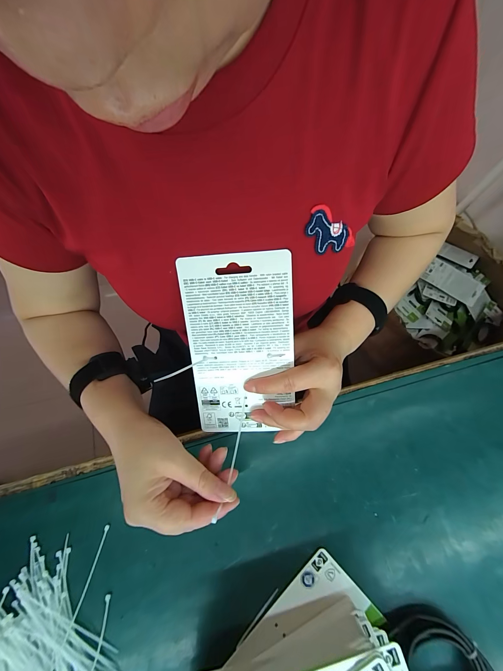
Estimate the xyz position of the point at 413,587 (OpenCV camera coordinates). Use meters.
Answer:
(0.168, 0.260, 0.262)

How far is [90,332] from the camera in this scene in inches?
12.36

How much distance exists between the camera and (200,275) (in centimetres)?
22.3

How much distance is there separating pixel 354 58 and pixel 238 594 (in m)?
0.453

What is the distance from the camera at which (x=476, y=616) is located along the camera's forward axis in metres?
0.255

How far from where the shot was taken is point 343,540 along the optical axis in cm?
27.4

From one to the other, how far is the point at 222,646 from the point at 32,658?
0.603 feet

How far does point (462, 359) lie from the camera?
32.6 centimetres

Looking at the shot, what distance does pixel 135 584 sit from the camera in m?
0.269

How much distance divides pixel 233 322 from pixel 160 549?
0.861 feet

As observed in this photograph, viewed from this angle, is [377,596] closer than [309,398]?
No

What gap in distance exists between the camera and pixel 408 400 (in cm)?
31.3

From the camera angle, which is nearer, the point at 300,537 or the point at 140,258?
the point at 140,258

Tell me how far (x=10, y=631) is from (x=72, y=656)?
0.066m

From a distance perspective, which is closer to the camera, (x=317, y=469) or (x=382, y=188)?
(x=382, y=188)

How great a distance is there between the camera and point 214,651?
25.0 centimetres

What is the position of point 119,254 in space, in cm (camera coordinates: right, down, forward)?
(-11.3, -6.9, 21.7)

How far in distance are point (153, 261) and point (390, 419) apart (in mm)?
315

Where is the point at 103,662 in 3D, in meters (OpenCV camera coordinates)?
(-0.145, 0.320, 0.248)

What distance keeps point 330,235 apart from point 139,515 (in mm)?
268

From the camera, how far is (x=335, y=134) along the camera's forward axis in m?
0.168
